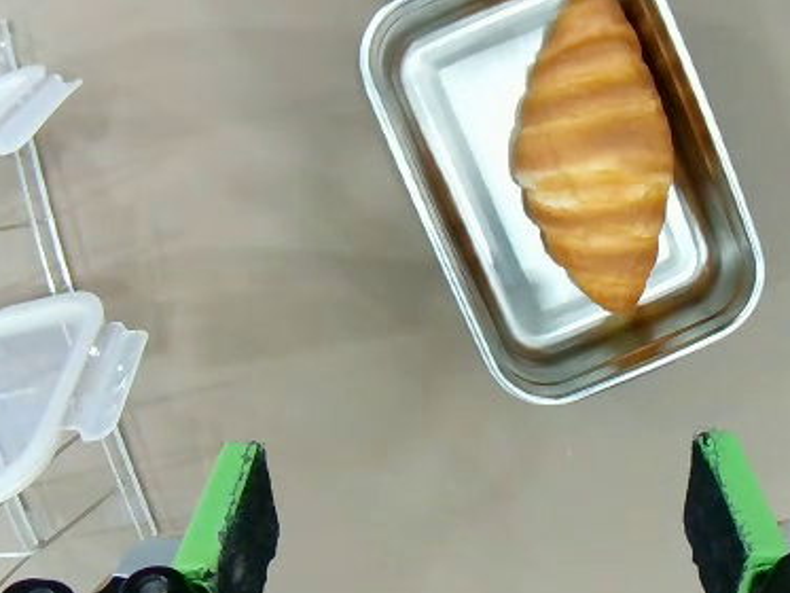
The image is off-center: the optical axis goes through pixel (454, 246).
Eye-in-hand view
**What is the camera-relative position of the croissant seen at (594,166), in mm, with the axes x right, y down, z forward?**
57, -30, 318

